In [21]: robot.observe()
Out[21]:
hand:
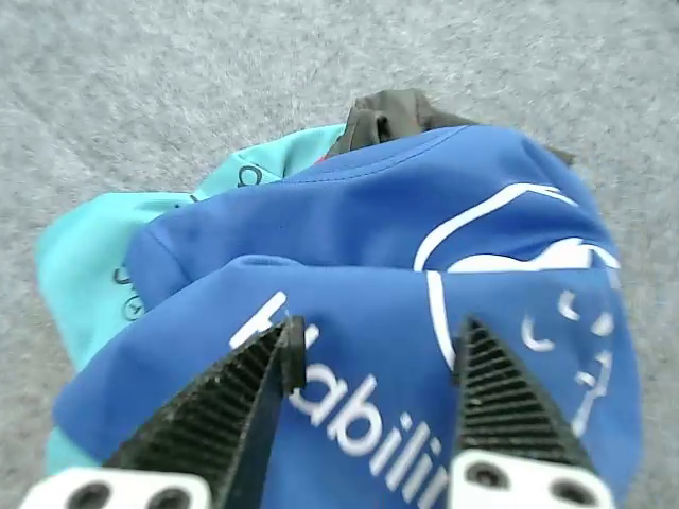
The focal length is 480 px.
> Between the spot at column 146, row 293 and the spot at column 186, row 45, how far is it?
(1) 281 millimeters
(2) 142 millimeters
2
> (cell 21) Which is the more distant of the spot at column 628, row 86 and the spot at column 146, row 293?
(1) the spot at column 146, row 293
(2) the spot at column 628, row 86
2
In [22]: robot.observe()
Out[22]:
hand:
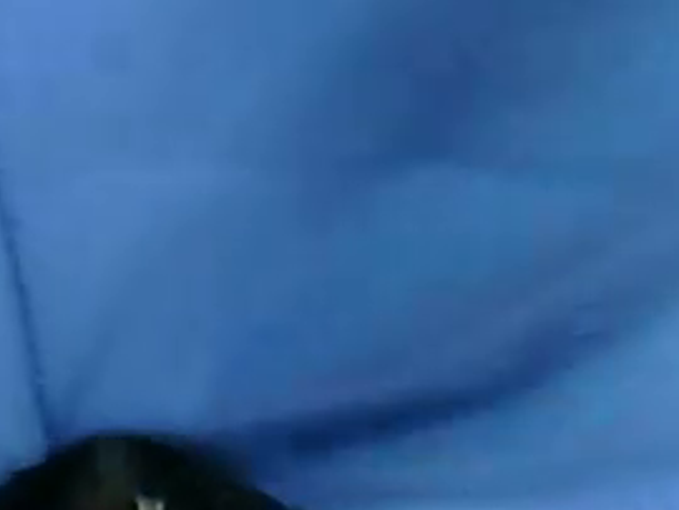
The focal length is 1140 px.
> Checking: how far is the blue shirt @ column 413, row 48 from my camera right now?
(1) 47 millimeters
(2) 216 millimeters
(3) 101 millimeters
3
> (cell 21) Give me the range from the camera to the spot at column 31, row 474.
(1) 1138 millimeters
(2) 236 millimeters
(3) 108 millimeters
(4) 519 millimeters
2
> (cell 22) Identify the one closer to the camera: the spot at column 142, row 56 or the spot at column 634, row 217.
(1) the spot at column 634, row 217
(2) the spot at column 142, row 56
2
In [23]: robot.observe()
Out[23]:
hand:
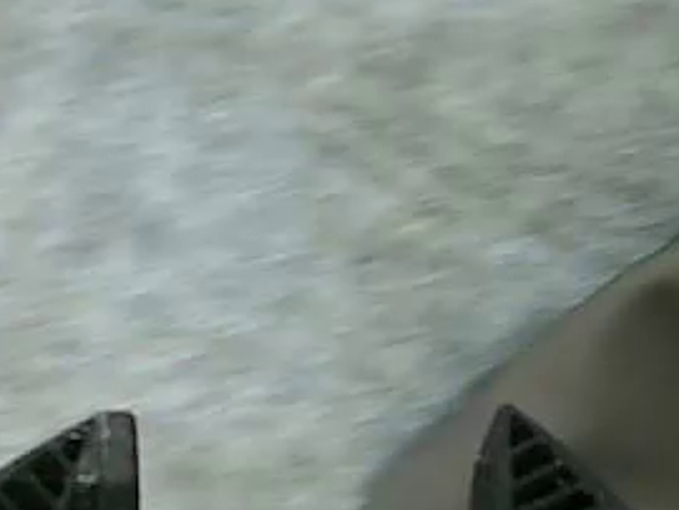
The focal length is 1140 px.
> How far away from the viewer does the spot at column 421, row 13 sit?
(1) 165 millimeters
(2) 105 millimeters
1
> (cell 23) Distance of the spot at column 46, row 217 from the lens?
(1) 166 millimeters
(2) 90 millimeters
1
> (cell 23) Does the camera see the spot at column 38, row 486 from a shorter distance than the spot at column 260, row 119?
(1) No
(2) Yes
2
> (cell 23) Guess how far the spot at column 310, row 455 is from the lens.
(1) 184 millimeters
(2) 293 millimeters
1
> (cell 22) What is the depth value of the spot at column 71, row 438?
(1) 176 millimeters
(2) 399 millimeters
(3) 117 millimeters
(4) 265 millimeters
3
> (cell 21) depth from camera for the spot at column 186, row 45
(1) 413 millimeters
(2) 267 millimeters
2
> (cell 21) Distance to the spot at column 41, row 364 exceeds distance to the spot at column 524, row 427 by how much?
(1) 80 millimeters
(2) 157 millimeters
2
